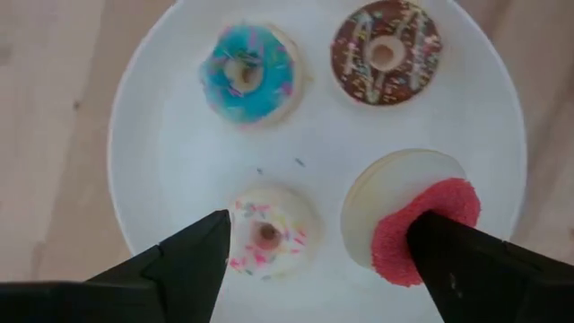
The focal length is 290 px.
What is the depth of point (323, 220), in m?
0.16
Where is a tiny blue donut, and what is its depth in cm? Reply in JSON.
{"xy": [247, 76], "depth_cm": 14.2}
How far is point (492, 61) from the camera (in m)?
0.13
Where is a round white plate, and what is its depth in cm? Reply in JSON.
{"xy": [152, 135], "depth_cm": 15.4}
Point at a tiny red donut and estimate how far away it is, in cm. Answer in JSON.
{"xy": [392, 242], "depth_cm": 10.0}
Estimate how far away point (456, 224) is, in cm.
8.7
